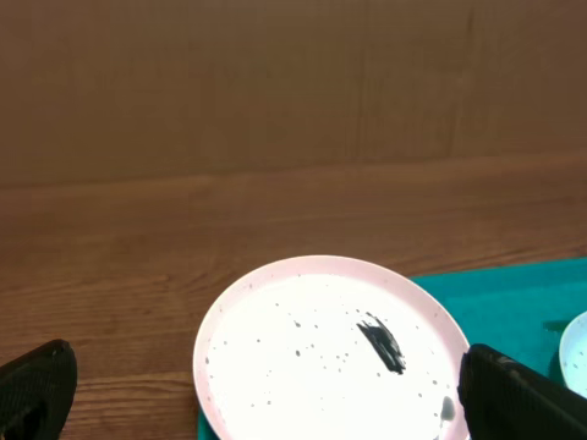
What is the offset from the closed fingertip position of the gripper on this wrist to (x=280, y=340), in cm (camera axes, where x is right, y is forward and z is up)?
(-0.3, 19.6, -5.4)

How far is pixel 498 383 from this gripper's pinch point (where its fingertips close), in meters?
0.050

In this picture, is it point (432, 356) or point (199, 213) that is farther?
point (199, 213)

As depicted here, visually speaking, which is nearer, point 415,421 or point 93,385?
point 415,421

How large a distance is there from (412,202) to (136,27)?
41.8 cm

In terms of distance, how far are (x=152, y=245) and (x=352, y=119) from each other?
34.1cm

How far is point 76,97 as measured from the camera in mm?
531

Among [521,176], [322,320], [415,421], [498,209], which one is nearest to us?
[415,421]

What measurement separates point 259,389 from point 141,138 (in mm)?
437

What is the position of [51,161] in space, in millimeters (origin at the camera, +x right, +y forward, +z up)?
(-363, 572, 87)

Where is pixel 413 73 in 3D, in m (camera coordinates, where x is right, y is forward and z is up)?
(0.169, 0.572, 0.207)

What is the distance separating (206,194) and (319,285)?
267 mm

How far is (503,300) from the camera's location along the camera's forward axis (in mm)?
349

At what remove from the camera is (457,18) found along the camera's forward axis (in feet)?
1.779

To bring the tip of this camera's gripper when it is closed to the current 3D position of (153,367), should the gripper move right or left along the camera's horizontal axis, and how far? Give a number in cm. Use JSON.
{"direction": "left", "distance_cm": 9.9}

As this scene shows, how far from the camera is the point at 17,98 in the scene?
52.3 cm

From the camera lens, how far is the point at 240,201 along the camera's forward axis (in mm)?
523

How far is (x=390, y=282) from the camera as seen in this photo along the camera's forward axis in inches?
12.78

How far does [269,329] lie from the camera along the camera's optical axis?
297 millimetres

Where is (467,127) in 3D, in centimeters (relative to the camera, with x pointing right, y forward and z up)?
(26.5, 62.3, 14.1)

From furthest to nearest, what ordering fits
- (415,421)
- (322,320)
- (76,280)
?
1. (76,280)
2. (322,320)
3. (415,421)

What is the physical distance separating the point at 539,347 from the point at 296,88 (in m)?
0.421

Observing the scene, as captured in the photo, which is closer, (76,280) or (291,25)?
(76,280)

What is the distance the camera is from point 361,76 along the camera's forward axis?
1.853ft

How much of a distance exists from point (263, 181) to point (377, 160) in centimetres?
18.4

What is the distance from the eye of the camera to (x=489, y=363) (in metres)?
0.087

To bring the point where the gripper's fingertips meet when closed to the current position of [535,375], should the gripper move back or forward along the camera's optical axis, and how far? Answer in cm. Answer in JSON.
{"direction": "back", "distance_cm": 1.7}
